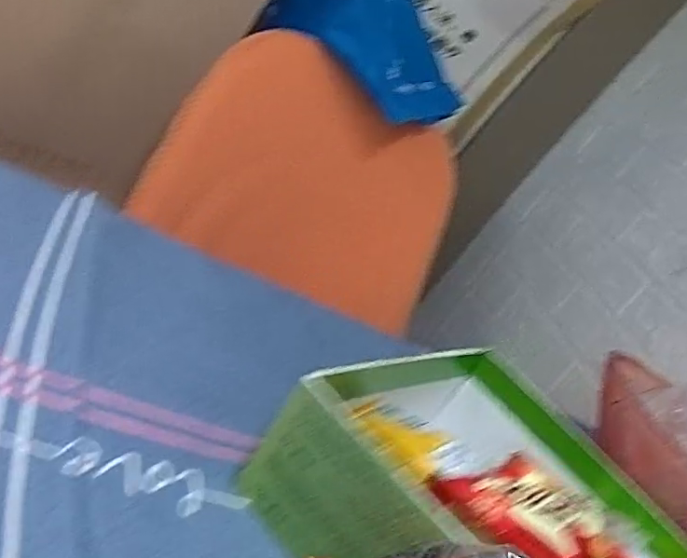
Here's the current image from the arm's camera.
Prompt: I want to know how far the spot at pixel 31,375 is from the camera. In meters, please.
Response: That's 0.283 meters.

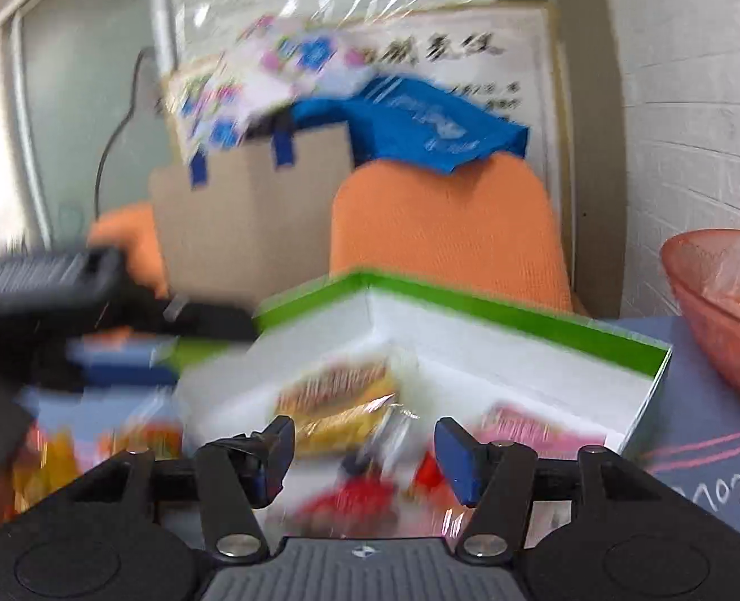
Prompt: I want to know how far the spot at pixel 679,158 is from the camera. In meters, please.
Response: That's 0.539 meters.

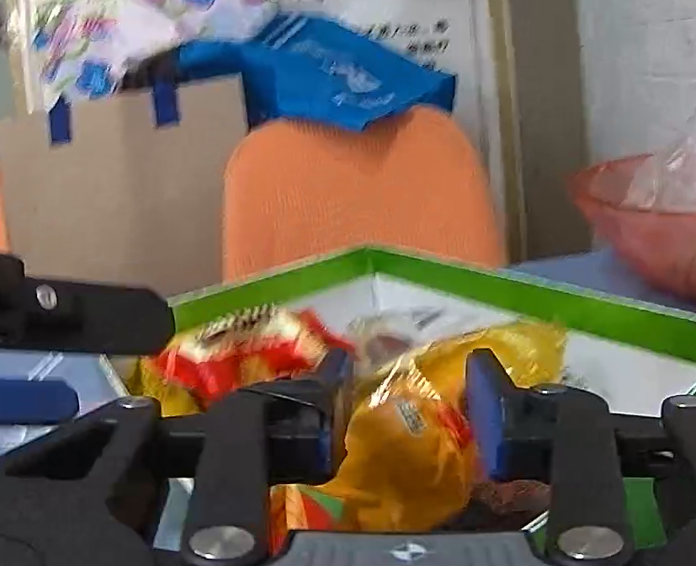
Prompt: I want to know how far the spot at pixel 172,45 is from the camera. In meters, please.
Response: That's 0.858 meters.

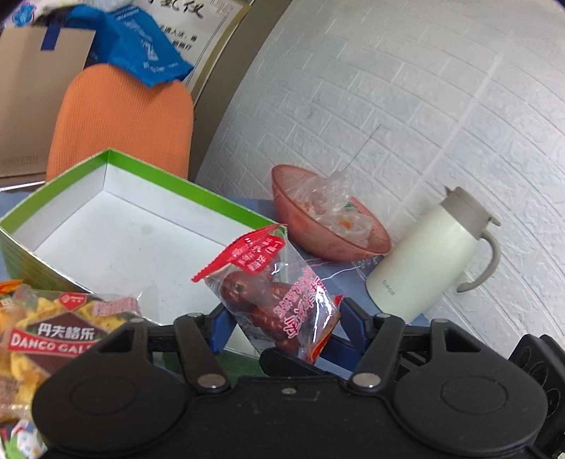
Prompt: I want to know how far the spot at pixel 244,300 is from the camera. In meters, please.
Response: That's 0.122 meters.

